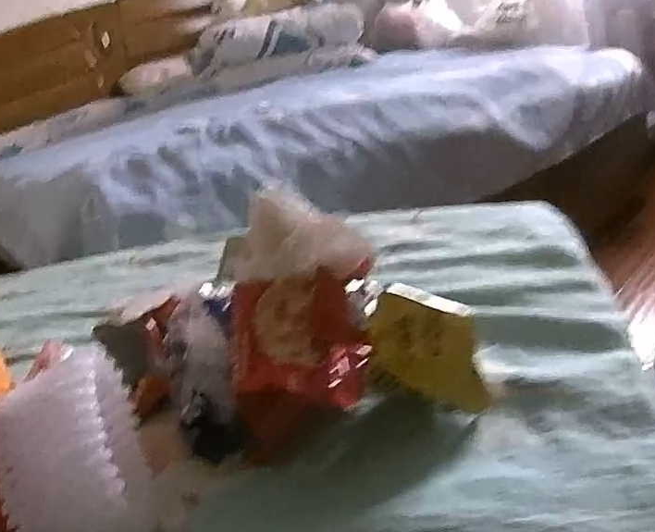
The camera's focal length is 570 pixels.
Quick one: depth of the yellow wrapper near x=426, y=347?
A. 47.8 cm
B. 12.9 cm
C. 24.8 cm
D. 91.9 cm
C.
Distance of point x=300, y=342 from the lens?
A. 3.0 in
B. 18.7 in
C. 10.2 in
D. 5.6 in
C.
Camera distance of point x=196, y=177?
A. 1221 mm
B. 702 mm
B.
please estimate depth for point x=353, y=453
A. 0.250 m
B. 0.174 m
A.
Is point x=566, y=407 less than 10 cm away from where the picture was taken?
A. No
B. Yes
A.
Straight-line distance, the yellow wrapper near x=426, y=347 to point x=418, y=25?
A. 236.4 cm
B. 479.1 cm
A.
